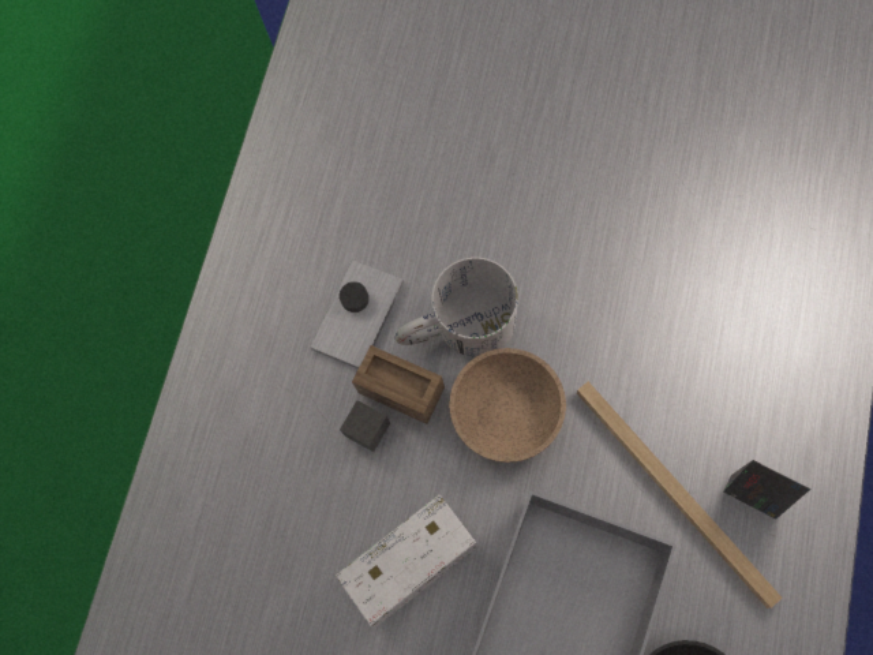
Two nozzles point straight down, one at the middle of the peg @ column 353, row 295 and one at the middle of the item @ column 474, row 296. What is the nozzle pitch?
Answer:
approx. 110 mm
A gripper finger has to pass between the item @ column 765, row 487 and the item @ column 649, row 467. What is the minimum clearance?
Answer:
approx. 25 mm
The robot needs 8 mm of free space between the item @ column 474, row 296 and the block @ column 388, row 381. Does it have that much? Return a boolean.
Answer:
true
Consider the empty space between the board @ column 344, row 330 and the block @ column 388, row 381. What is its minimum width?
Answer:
approx. 6 mm
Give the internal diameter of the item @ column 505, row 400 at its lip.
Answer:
approx. 88 mm
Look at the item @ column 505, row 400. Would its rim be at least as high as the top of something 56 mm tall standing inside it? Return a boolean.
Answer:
false
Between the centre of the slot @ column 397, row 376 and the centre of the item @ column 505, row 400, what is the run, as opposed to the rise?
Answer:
approx. 94 mm
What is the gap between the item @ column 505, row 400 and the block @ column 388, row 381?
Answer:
approx. 10 mm
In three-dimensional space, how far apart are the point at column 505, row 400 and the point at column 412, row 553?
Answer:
approx. 156 mm
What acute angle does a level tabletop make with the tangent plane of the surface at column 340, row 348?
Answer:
approx. 0 degrees
